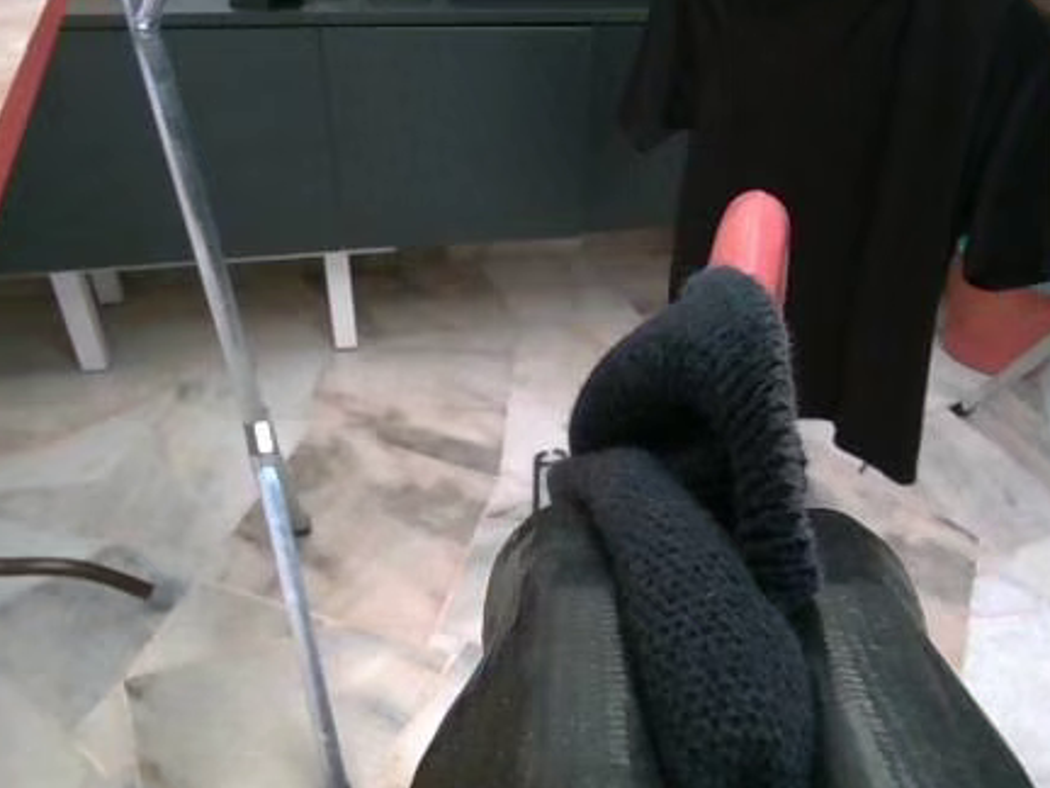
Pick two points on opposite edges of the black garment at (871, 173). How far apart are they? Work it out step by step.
Physical size ~ 46.0 cm
Edges: (651, 20), (1028, 283)
Apparent size = sqrt((1028 - 651)**2 + (283 - 20)**2) = 460 px
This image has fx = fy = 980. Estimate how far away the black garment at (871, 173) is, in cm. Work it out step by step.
Depth = focal length * physical size / apparent size = 980 * 46.0 / 460 = 98.0 cm
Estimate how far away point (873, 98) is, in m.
0.937
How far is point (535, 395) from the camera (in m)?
1.557
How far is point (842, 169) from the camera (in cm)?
99.0
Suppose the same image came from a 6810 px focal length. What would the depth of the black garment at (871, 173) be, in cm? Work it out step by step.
Depth = focal length * physical size / apparent size = 6810 * 46.0 / 460 = 681.0 cm
